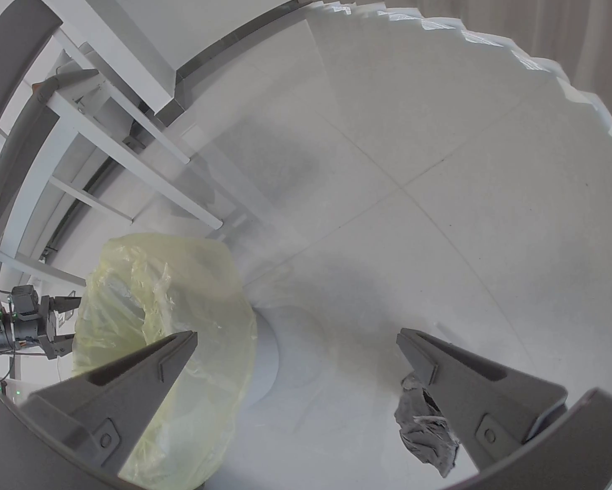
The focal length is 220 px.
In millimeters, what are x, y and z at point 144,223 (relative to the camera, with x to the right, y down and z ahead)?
(-573, -68, 648)

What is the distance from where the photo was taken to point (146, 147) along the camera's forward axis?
939mm

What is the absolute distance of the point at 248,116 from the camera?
2.140 ft

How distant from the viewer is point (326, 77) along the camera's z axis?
1.958ft

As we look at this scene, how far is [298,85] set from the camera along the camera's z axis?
2.059 ft

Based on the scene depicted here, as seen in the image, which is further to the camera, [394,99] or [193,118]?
[193,118]

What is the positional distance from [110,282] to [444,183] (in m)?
0.54

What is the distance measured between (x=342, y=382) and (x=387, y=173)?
380 millimetres

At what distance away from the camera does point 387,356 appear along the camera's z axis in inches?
11.73

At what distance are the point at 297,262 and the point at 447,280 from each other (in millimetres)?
257

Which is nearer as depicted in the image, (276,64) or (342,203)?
(342,203)

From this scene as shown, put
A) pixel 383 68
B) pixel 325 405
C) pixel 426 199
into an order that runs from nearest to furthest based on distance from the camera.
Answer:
pixel 325 405
pixel 426 199
pixel 383 68

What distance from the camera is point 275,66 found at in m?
0.76

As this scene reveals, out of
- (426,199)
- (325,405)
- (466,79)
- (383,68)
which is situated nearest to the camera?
(325,405)

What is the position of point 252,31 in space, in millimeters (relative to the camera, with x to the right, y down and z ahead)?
(-396, -1641, 1180)

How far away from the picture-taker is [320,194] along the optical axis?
43.9 cm

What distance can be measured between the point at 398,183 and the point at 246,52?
133.1 centimetres

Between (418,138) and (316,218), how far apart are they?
0.931ft

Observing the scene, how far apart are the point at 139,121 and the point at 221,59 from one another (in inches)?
43.12

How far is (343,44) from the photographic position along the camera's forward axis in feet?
2.18

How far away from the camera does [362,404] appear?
28.3 cm

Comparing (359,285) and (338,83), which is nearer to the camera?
(359,285)

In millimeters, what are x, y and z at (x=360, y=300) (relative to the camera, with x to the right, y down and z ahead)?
(88, 90, 341)
